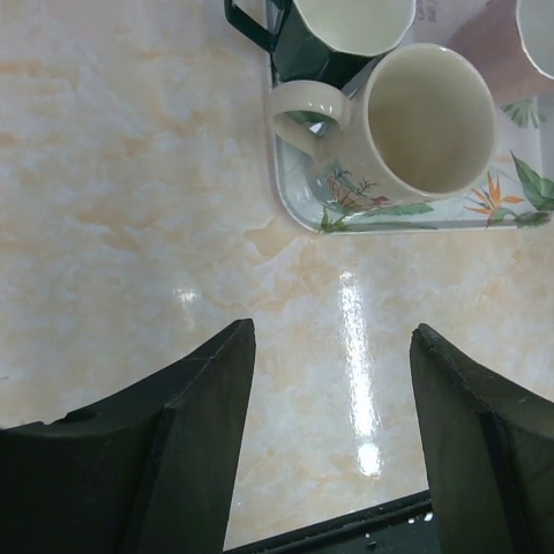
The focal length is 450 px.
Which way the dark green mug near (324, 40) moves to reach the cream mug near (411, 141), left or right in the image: right.
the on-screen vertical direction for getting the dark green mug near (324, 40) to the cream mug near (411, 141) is down
